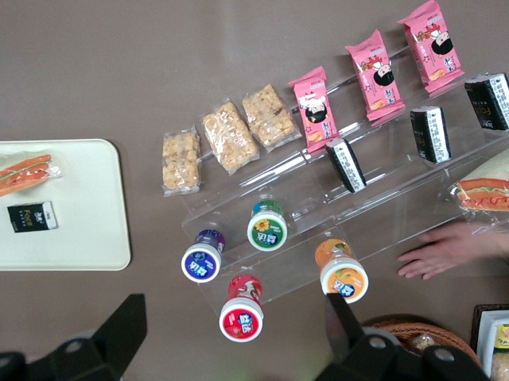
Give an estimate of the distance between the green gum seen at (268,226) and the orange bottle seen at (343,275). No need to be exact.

12 centimeters

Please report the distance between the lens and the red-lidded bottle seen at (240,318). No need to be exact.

38 centimeters

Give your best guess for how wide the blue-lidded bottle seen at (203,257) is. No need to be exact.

5 centimeters

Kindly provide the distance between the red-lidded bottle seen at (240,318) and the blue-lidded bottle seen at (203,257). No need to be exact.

10 centimeters

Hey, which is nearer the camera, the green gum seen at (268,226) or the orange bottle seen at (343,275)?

the orange bottle

